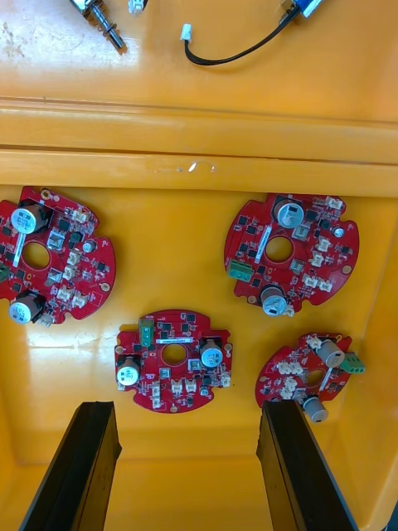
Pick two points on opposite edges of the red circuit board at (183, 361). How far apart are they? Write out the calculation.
Physical size ≈ 9.0 cm
Endpoints: (115, 361), (231, 361)
Size in pixels = 231 − 115 = 116 px
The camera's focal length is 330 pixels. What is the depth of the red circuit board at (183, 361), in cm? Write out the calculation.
Distance from the camera = focal length × physical size / size in pixels = 330 × 9.0 / 116 = 25.6 cm
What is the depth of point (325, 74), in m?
0.192
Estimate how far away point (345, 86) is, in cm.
19.6
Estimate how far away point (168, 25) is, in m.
0.178
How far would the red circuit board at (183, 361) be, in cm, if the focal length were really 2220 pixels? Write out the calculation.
Distance from the camera = focal length × physical size / size in pixels = 2220 × 9.0 / 116 = 172.2 cm
